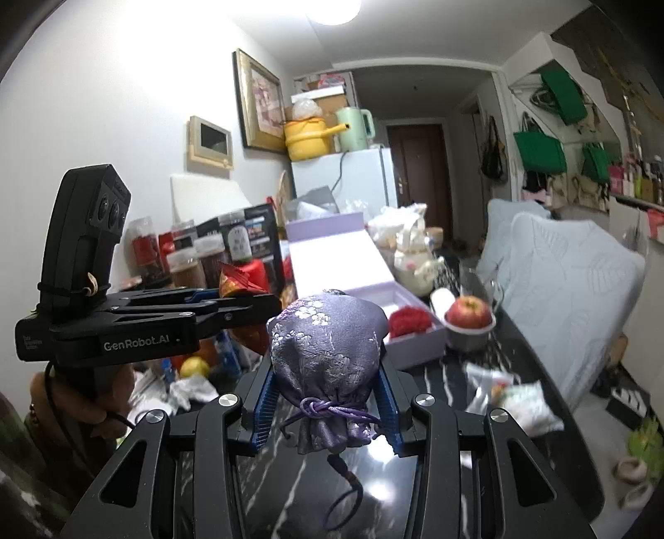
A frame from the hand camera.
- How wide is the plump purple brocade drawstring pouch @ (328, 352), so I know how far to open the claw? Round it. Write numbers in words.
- four centimetres
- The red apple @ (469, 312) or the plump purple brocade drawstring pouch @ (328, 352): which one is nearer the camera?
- the plump purple brocade drawstring pouch
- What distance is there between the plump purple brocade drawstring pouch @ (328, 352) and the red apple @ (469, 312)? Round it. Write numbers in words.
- thirty-five centimetres
